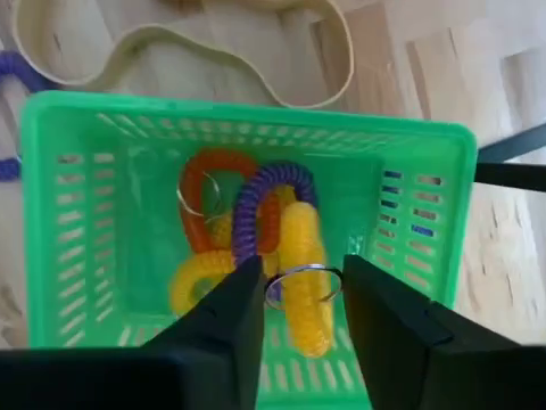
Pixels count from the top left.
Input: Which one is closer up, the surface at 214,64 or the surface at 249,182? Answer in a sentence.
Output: Comparing how far the surface at 214,64 and the surface at 249,182 are from the camera, the nearer is the surface at 249,182.
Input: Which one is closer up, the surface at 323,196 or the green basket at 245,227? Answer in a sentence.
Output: Comparing how far the surface at 323,196 and the green basket at 245,227 are from the camera, the nearer is the green basket at 245,227.
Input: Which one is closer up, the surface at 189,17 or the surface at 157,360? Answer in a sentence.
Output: Comparing how far the surface at 189,17 and the surface at 157,360 are from the camera, the nearer is the surface at 157,360.
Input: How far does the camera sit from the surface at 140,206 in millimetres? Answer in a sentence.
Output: By my estimate, the surface at 140,206 is 175 mm from the camera.
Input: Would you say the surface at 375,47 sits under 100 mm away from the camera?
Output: no
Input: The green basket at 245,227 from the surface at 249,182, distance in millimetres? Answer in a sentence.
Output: The segment joining the green basket at 245,227 and the surface at 249,182 has a length of 18 mm.
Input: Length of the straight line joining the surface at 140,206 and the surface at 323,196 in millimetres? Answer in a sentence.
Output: Measured point to point, the surface at 140,206 and the surface at 323,196 are 89 mm apart.
